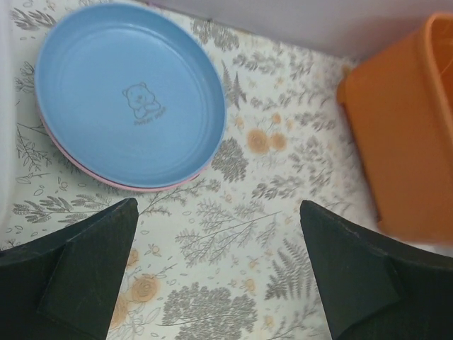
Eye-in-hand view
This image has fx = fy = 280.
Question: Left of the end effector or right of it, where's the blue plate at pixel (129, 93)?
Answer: Left

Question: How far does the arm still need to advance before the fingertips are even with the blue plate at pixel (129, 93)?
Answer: ~178 mm

